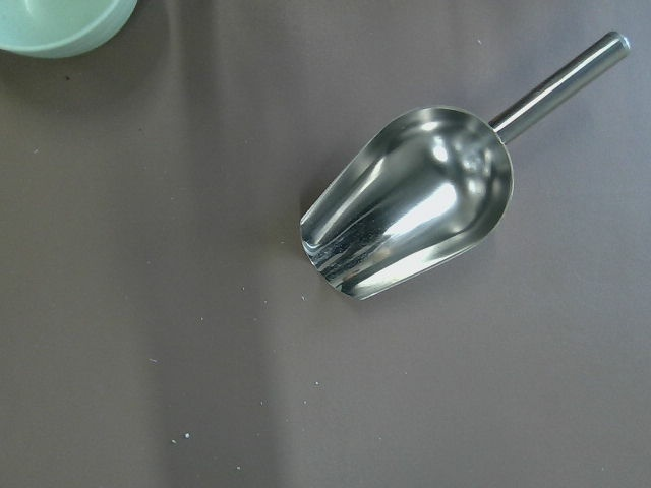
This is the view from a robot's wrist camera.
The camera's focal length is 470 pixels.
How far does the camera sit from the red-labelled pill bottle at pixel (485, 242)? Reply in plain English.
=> The camera can't see the red-labelled pill bottle from here.
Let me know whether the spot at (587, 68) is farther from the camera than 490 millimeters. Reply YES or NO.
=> NO
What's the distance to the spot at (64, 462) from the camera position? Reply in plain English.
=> 345 millimeters.
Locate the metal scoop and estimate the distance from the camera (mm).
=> (413, 202), 313 millimeters
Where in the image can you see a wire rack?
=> I can't spot any wire rack.
